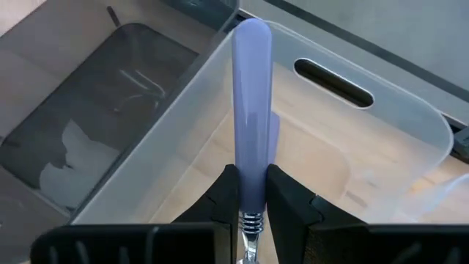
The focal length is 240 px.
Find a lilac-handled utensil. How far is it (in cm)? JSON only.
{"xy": [250, 110], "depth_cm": 9.4}
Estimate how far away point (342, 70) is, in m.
0.148
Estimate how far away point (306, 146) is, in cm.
20.4
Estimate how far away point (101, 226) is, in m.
0.035
